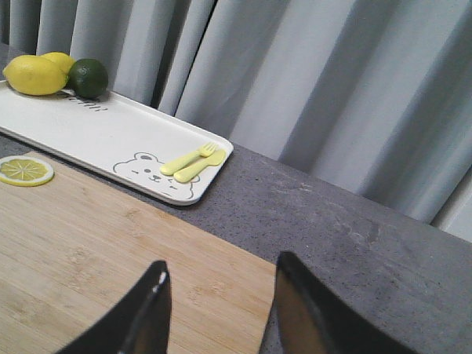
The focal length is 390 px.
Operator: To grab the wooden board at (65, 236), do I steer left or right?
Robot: Pretty sure it's left.
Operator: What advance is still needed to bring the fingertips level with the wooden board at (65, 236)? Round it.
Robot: Roughly 22 cm.
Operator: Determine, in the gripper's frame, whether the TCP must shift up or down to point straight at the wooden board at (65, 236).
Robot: It's down.
